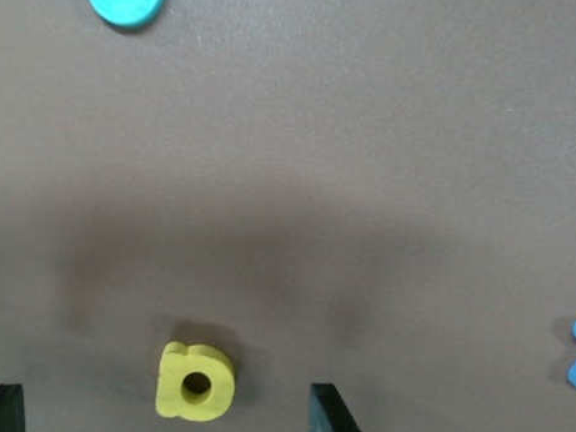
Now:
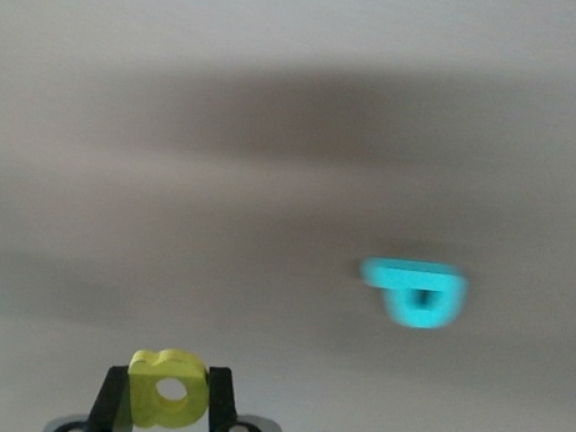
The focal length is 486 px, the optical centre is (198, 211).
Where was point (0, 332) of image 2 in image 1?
out of view
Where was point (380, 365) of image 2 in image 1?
[72, 109]
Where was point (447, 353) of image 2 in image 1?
[161, 102]
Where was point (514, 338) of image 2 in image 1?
[244, 89]
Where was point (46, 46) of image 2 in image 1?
out of view
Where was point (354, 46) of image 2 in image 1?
out of view
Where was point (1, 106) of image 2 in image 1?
out of view
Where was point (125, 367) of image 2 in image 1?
on the gripper
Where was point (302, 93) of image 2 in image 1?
out of view
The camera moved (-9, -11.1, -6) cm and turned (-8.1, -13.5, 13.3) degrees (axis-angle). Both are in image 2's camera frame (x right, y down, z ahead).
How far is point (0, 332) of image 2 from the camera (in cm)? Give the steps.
Match in image 1: out of view, so can't triangulate
Depth ≈ 24.1 cm
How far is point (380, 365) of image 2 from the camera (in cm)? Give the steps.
Match in image 1: (72, 109)
Lens distortion: small
With the camera's turn undone = (72, 109) rotated by (8.1, 13.5, -13.3) degrees = (158, 59)
Parallax in y = 59 − 365 = -306 px
Pixels from centre = 59 − 211 = -152 px
Depth = (focal length × move down − pixels from centre × move ahead) ÷ parallax = (486 × (-11.1) − (-152) × (-6)) ÷ (-306) = (-5394.6 − 912) ÷ (-306) = -6306.6 ÷ (-306) = 20.6 cm
